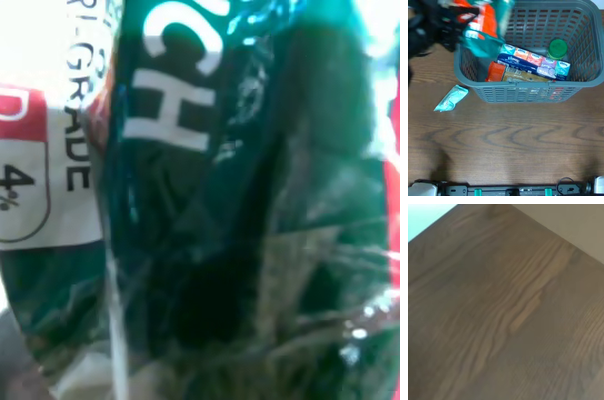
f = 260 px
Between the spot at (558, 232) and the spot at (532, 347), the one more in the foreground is the spot at (532, 347).
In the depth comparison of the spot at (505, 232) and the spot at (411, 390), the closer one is the spot at (411, 390).
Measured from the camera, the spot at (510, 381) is 50.6 centimetres away.
